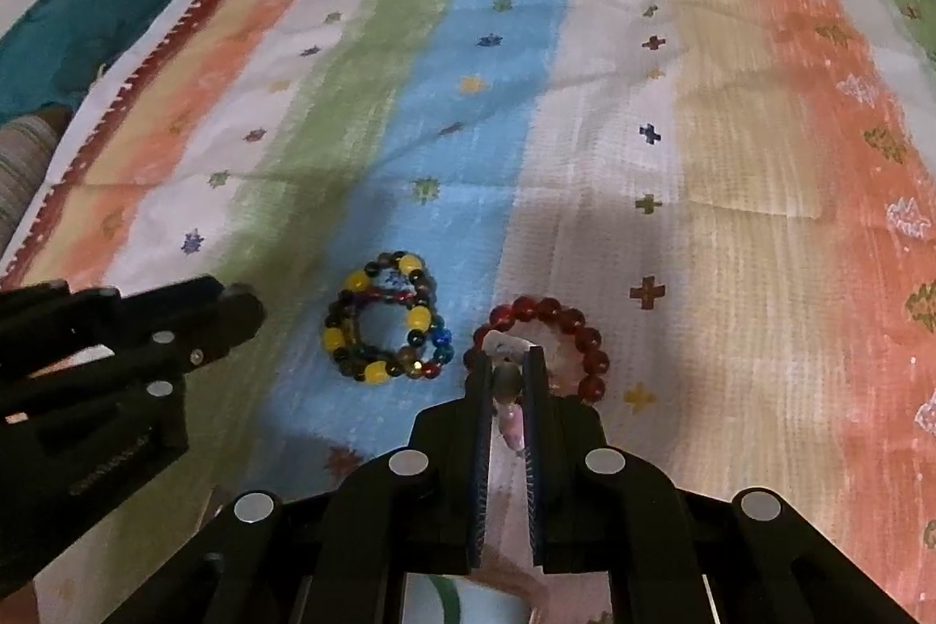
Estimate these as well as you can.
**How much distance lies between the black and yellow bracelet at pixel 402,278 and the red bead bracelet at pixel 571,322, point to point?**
Roughly 10.4 centimetres.

